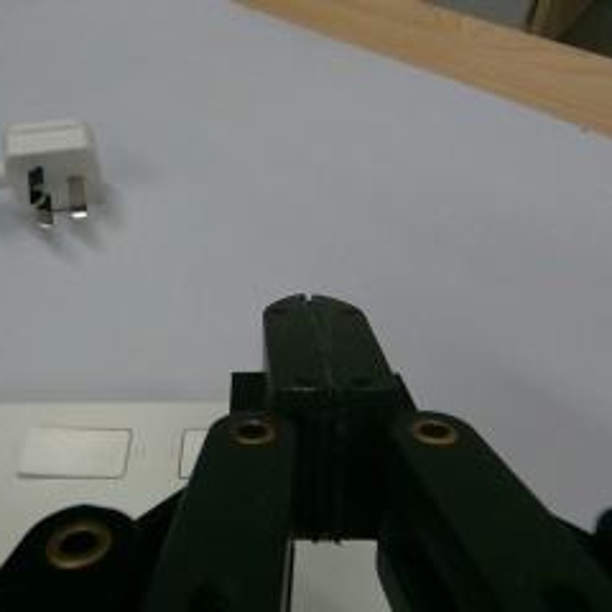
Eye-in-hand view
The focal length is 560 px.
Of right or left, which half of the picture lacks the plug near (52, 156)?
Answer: Right
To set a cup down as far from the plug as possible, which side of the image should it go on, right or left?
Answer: Right
